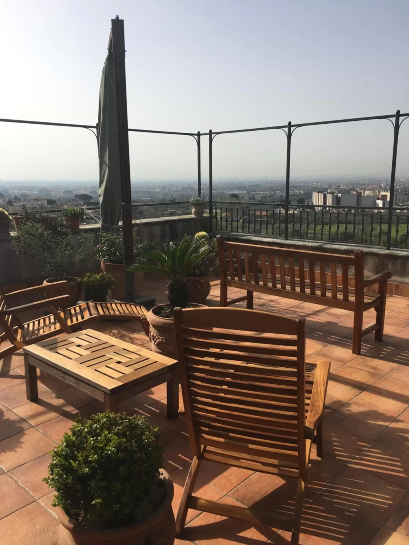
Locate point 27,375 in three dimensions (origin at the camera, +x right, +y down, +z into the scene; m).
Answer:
(-1.29, 0.75, 3.09)

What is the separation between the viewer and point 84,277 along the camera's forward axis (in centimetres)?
610

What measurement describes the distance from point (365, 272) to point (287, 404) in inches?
196

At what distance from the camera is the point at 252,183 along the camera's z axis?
8.30 m

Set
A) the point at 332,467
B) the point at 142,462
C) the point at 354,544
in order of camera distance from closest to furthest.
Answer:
the point at 142,462, the point at 354,544, the point at 332,467

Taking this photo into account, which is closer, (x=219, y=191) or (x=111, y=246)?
(x=111, y=246)

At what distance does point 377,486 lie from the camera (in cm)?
220

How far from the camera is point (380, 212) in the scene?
604 cm

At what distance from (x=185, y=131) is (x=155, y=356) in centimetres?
588

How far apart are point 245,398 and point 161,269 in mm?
2218

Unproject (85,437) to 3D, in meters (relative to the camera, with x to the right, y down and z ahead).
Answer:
(-0.44, 0.61, 1.56)

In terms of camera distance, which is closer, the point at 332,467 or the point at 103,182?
the point at 332,467

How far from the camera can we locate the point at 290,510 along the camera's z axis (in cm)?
201

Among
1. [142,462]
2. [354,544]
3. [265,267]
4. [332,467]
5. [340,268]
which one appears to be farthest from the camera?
[340,268]

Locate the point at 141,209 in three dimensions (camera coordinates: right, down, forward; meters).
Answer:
(-1.11, -1.10, 7.45)

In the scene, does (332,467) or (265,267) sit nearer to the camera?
(332,467)

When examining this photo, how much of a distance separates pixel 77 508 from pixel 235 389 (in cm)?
70

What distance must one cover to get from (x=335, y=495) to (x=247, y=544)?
1.87 ft

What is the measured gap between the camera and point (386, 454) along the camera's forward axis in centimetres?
248

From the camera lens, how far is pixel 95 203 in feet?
22.4

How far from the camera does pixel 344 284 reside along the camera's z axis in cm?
398

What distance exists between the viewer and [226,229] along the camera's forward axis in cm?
809

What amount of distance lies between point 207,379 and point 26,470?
130 cm
